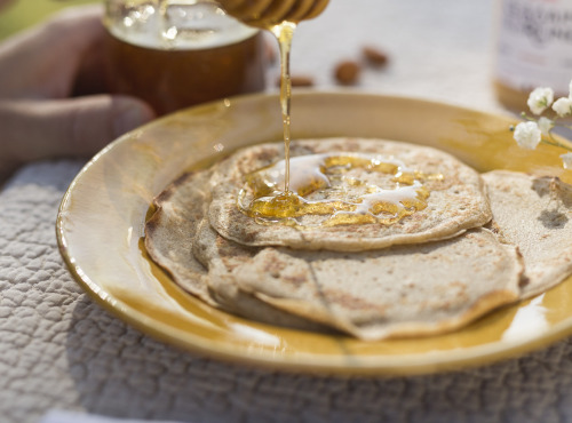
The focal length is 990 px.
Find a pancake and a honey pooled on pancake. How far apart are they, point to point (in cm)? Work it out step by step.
Pancake: at (370, 282), depth ≈ 40.0 cm
Honey pooled on pancake: at (336, 191), depth ≈ 46.8 cm
Difference across the image ≈ 4.0 cm
Depth difference = 46.8 - 40.0 = 6.8 cm
Distance = sqrt(difference across the image^2 + depth difference^2) = sqrt(4.0^2 + 6.8^2) = 7.9 cm
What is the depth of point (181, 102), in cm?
57.2
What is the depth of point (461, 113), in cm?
52.8
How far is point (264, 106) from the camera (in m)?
0.545
